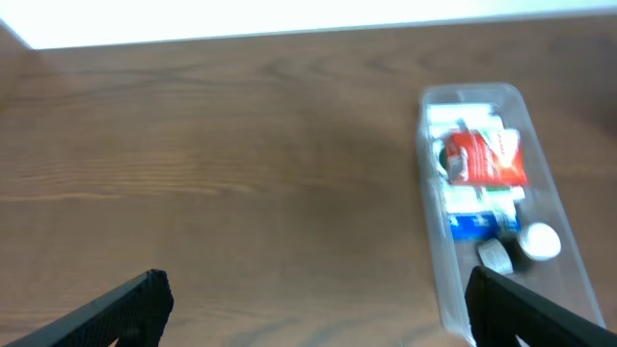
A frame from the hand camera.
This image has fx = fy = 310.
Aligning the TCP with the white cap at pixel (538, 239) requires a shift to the right.
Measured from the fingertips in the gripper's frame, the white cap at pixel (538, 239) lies 9.2 inches right, 5.0 inches down and 7.3 inches forward.
